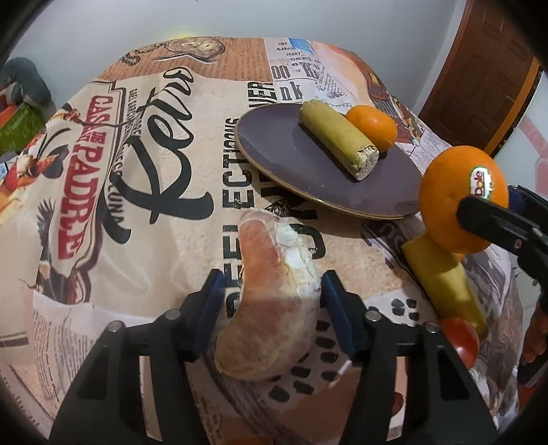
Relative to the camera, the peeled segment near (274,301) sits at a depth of 4.0 in.
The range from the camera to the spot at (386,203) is 6.2 in.
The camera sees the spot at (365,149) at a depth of 6.1 in.
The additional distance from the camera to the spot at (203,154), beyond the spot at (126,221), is 1.9 in.
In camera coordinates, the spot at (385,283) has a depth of 5.0 in.
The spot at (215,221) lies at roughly 5.4 in from the camera.
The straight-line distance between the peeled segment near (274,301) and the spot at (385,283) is 3.2 in.
